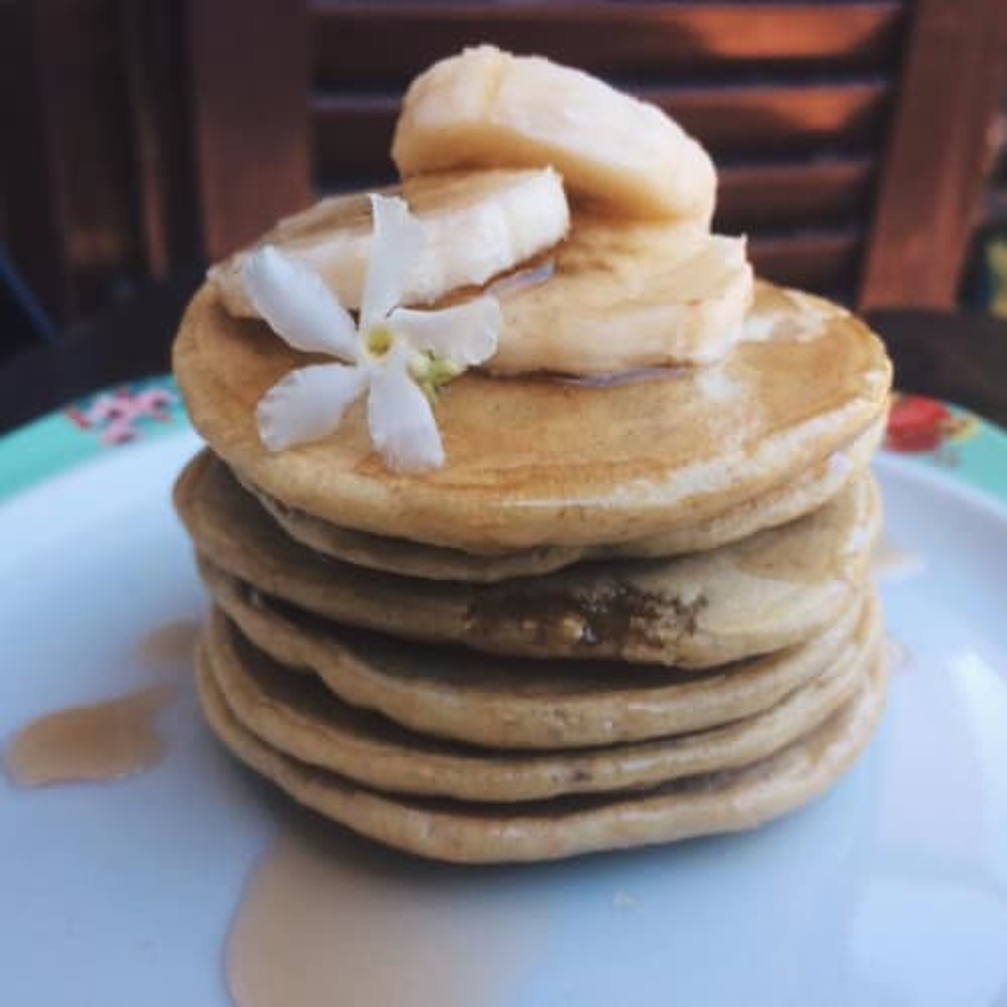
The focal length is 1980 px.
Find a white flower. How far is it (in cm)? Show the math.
Position in the image: (367, 347)
Edges: (266, 246), (444, 460)
Apparent span = √((444 − 266)² + (460 − 246)²) = 278 px
True span ≈ 3.4 cm
Distance from the camera = focal length × true span ÷ apparent span = 1980 × 3.4 ÷ 278 = 24.2 cm
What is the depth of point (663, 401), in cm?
25.4
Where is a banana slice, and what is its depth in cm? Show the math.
Position in the image: (448, 220)
Edges: (210, 272), (564, 208)
Apparent span = √((564 − 210)² + (272 − 208)²) = 360 px
True span ≈ 4.7 cm
Distance from the camera = focal length × true span ÷ apparent span = 1980 × 4.7 ÷ 360 = 25.9 cm
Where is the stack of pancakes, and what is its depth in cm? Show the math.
Position in the image: (550, 593)
Edges: (212, 617), (865, 568)
Apparent span = √((865 − 212)² + (617 − 568)²) = 655 px
True span ≈ 8.3 cm
Distance from the camera = focal length × true span ÷ apparent span = 1980 × 8.3 ÷ 655 = 25.1 cm
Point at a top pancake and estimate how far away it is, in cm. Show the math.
Position in the image: (554, 436)
Edges: (216, 448), (881, 411)
Apparent span = √((881 − 216)² + (448 − 411)²) = 666 px
True span ≈ 8.3 cm
Distance from the camera = focal length × true span ÷ apparent span = 1980 × 8.3 ÷ 666 = 24.7 cm
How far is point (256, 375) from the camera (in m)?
0.262
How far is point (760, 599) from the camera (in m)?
0.256
